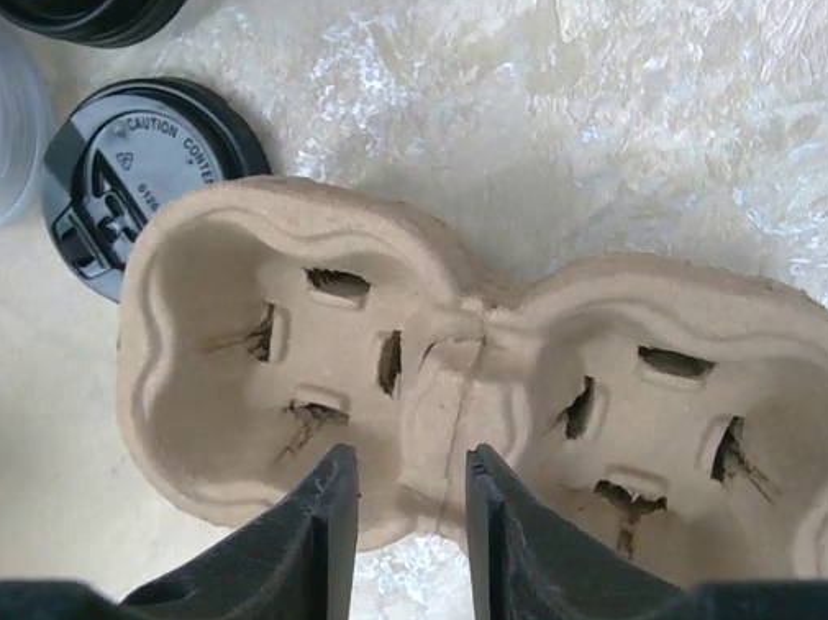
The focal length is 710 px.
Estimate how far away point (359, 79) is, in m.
0.256
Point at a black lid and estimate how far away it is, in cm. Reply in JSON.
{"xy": [156, 140], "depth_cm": 25.9}
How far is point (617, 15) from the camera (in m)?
0.230
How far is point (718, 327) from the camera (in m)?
0.170
